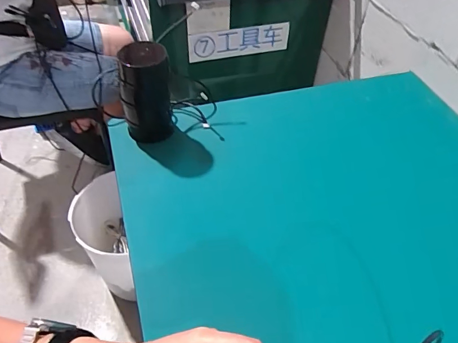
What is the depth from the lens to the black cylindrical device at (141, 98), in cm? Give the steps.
Opposite edges: (141, 41), (150, 143)
Real size parallel to the image plane ≈ 15.9 cm
Size in the image = sqrt((150 - 141)^2 + (143 - 41)^2) = 102 px
Focal length ≈ 390 px
Depth = focal length * real size / size in the image = 390 * 15.9 / 102 = 60.8 cm
